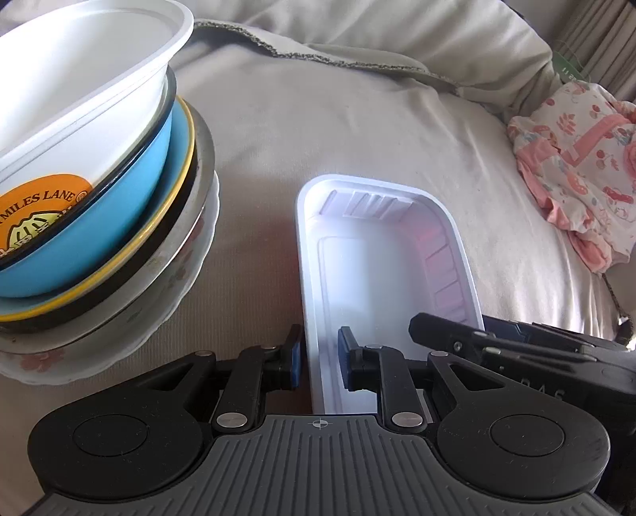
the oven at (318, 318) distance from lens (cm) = no oven in this image
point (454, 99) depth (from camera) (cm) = 46.4
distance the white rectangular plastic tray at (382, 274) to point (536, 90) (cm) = 70.2
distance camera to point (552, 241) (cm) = 32.8
